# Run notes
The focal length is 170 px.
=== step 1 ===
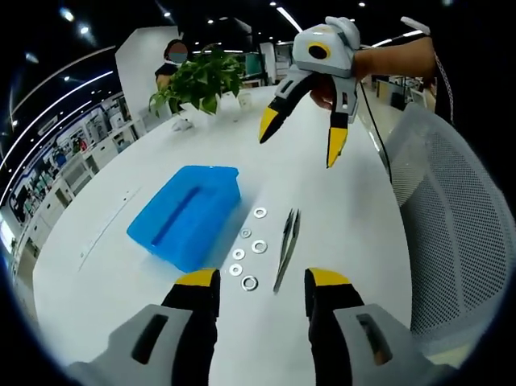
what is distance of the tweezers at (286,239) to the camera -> The tweezers at (286,239) sits 214 millimeters from the camera.
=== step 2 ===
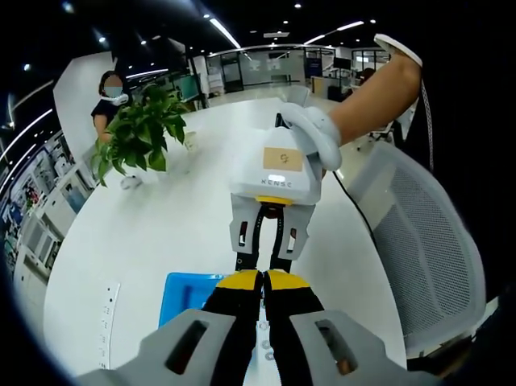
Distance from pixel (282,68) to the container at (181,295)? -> The real-world distance between the container at (181,295) and pixel (282,68) is approximately 6827 millimeters.
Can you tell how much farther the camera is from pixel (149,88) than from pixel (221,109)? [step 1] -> Taking pixel (221,109) as the reference, pixel (149,88) is farther away by 1205 millimeters.
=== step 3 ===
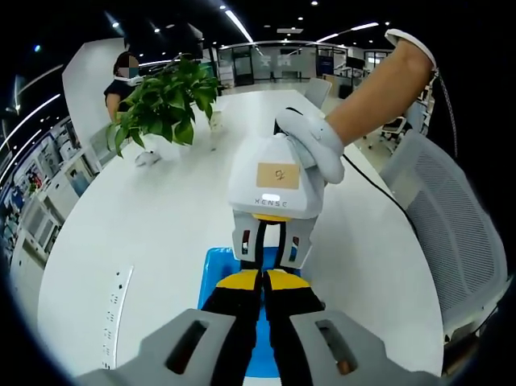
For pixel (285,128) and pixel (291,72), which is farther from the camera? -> Between pixel (285,128) and pixel (291,72), the one lying at greater depth is pixel (291,72).
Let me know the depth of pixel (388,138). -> From the lens, pixel (388,138) is about 1861 millimeters away.
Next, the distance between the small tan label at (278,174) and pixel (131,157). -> Straight-line distance, the small tan label at (278,174) to pixel (131,157): 837 millimeters.
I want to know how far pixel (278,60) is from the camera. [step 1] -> From the lens, pixel (278,60) is about 5062 millimeters away.
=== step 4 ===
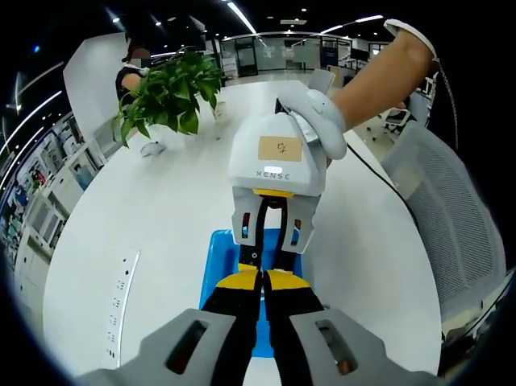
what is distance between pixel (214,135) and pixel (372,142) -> Pixel (372,142) lies at a distance from pixel (214,135) of about 2056 millimeters.
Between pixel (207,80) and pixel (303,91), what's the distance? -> Between pixel (207,80) and pixel (303,91), the distance is 446 millimeters.
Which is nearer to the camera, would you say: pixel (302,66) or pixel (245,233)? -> Between pixel (302,66) and pixel (245,233), the lens is nearest to pixel (245,233).
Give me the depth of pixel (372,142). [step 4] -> From where the picture was taken, pixel (372,142) is about 1785 millimeters away.
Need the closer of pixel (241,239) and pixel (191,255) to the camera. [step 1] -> Looking at pixel (241,239) and pixel (191,255), what sits nearer the lens is pixel (191,255).
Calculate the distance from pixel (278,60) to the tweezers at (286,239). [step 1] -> A straight line from pixel (278,60) to the tweezers at (286,239) would be 7146 millimeters long.
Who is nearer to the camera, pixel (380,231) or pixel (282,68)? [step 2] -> Of pixel (380,231) and pixel (282,68), the lower depth value goes to pixel (380,231).
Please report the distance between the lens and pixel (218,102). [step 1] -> The estimated depth of pixel (218,102) from the camera is 549 millimeters.
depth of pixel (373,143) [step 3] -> Along the camera's viewing axis, pixel (373,143) is 1989 millimeters out.
